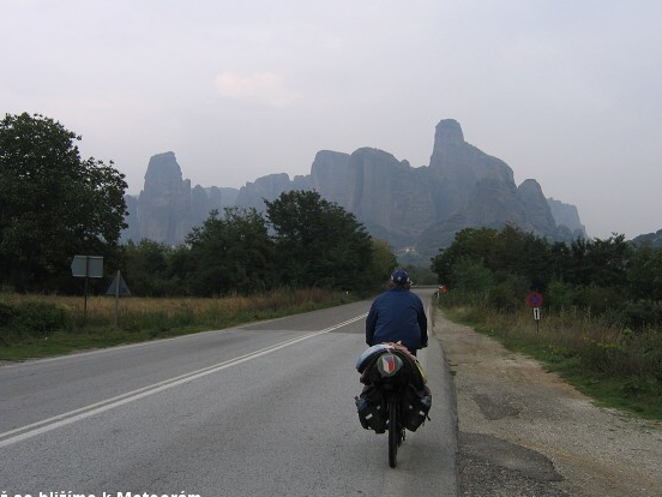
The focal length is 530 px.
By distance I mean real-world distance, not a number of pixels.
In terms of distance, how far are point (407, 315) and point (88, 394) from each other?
16.3 ft

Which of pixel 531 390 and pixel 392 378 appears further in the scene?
pixel 531 390

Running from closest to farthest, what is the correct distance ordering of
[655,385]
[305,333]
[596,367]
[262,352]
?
[655,385]
[596,367]
[262,352]
[305,333]

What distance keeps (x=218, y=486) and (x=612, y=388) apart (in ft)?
23.8

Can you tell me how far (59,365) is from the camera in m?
10.7

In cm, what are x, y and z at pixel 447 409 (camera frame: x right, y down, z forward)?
(159, 220, 727)

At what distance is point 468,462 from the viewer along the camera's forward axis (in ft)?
16.3

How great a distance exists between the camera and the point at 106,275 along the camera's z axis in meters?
41.9

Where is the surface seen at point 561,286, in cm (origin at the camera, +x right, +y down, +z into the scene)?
(1912, 313, 4409)

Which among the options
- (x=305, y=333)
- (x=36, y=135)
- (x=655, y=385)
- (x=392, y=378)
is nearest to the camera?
(x=392, y=378)

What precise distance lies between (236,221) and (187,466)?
53074mm

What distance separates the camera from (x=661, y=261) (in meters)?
49.8

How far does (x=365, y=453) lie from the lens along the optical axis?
16.9ft

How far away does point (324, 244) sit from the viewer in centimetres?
6121

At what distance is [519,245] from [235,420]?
69244 mm

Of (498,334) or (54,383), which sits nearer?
(54,383)

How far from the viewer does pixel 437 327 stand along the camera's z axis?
2475 cm

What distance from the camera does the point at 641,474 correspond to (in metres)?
4.80

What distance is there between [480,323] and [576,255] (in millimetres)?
35930

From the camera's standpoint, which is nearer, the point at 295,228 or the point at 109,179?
the point at 109,179

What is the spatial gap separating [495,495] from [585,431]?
274 centimetres

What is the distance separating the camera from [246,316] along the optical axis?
27.5 metres

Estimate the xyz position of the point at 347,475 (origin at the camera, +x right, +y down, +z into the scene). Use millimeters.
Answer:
(136, 1909, 4479)
